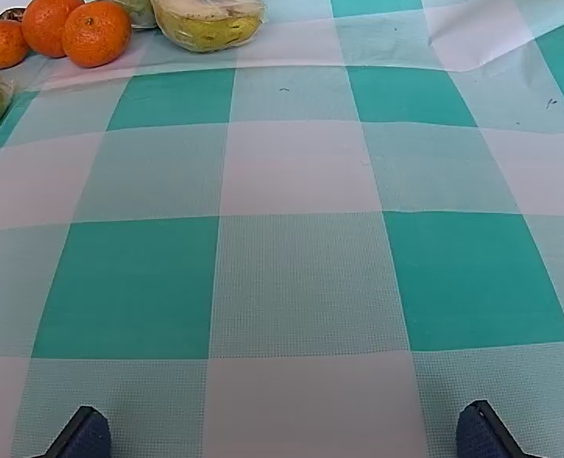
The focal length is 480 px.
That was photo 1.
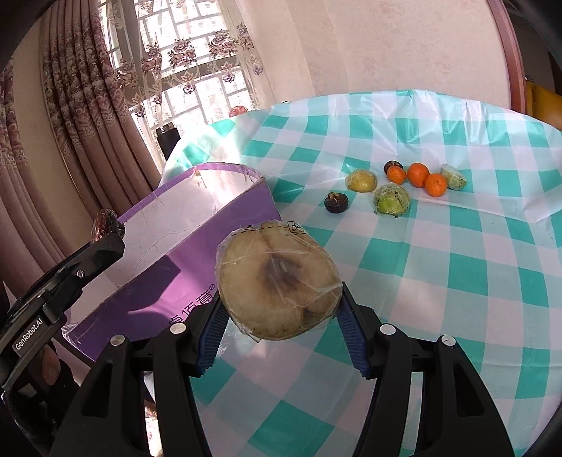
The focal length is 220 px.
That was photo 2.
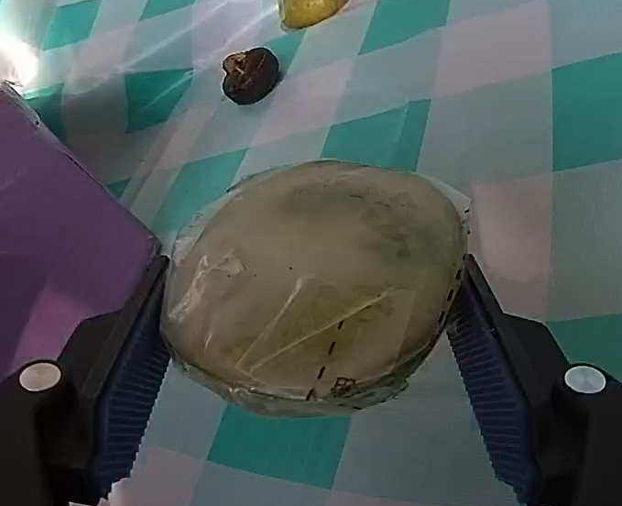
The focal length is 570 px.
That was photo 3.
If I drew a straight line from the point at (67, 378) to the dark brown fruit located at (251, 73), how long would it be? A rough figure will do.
279 millimeters
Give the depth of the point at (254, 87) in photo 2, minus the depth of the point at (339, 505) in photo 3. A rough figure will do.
946 millimeters
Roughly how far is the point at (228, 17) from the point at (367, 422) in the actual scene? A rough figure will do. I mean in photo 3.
345 millimeters
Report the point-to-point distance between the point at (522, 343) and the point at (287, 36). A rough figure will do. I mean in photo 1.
213 millimeters
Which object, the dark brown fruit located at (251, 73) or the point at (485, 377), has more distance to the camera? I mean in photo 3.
The dark brown fruit located at (251, 73)
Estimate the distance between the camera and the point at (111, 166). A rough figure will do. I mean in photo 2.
631 millimeters
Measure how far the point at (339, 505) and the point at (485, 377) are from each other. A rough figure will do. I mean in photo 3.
89 millimeters
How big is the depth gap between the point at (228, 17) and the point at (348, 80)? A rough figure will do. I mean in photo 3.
116 millimeters
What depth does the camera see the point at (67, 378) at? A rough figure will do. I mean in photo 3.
79 millimeters
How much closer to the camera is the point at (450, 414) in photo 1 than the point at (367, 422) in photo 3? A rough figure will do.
56 millimeters
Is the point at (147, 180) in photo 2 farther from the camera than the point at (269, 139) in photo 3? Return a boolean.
True
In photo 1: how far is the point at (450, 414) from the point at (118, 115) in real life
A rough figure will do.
191 millimeters
